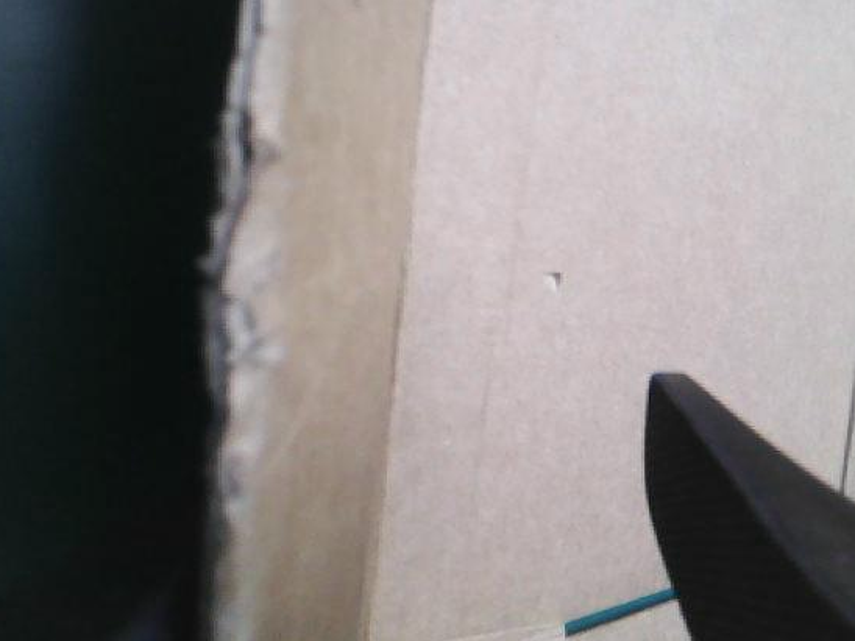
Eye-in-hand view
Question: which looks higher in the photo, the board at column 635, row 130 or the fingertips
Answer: The board at column 635, row 130 is higher in the photo.

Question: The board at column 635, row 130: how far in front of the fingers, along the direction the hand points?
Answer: The fingertips would come level with the board at column 635, row 130 after a forward move of 101 mm.

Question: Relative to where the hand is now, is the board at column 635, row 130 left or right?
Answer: The board at column 635, row 130 lies to the gripper's right.

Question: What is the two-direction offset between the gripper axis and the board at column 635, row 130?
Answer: The alignment correction needed for the board at column 635, row 130 in the end effector's frame is 42 mm right and 25 mm up.

